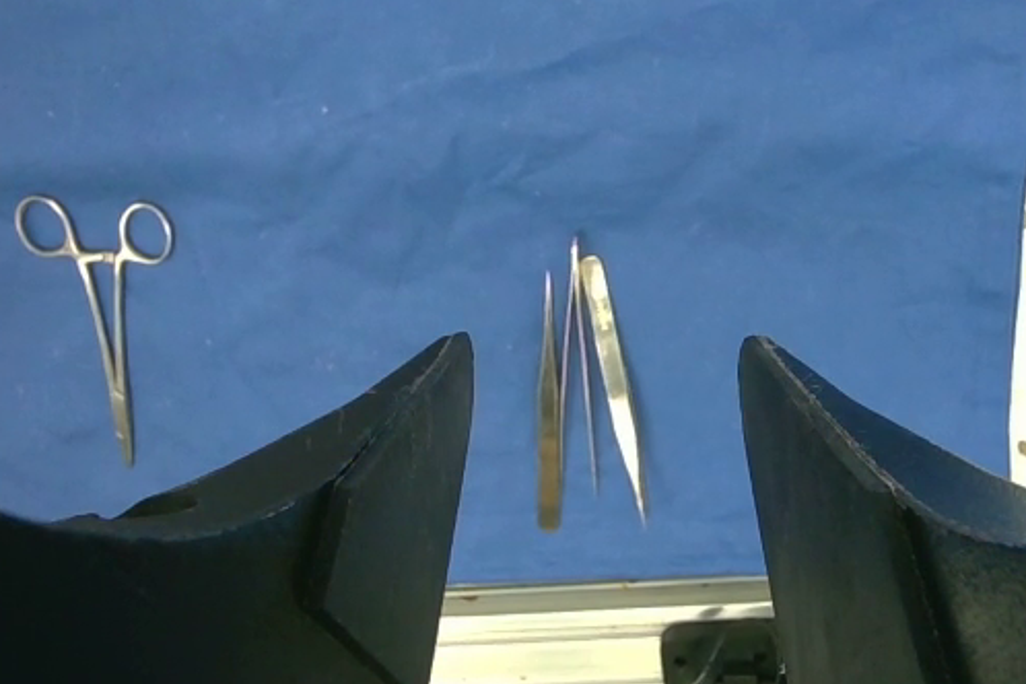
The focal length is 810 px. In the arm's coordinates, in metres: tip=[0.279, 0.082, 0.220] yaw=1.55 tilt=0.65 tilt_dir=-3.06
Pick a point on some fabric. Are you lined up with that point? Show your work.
Fabric: at (411, 19)
Where the gripper would land if lowered vertically: (643, 193)
Gap right in the picture ≈ -0.097 m
Gap up in the picture ≈ 0.072 m
Picture right, in the arm's axes = (cos(yaw), sin(yaw)) = (cos(1.55), sin(1.55)) = (0.021, 1.000)
Picture up, in the arm's axes = (-sin(yaw), cos(yaw)) = (-1.000, 0.021)
Move = gap right · picture right + gap up · picture up = -0.097 · (0.021, 1.000) + 0.072 · (-1.000, 0.021) = (-0.074, -0.095) m
Target = tip + move = (0.279, 0.082) + (-0.074, -0.095) = (0.205, -0.013) m
Length of the move = √((-0.074)² + (-0.095)²) = 0.120 m
Lined up (within 0.02 m)? 0.120 ≥ 0.02, so no
